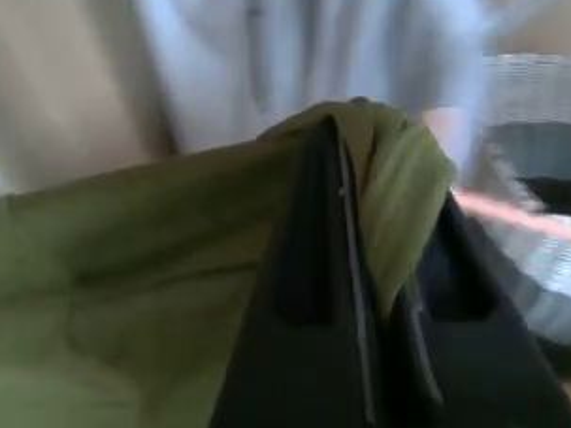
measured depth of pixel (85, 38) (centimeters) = 75
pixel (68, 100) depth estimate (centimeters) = 83
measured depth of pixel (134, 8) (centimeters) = 73
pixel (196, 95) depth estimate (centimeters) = 75
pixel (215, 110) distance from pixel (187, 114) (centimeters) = 6
